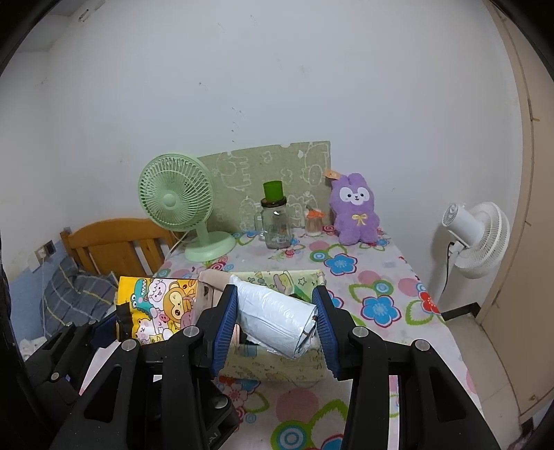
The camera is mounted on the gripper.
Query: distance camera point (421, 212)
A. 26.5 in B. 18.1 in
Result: A. 26.5 in
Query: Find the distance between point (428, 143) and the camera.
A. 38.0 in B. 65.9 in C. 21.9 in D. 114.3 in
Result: C. 21.9 in
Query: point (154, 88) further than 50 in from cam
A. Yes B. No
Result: B. No
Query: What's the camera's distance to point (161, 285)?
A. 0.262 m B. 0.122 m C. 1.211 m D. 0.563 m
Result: B. 0.122 m
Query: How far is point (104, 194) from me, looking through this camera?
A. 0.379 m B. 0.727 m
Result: B. 0.727 m
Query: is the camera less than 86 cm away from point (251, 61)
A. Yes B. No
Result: A. Yes
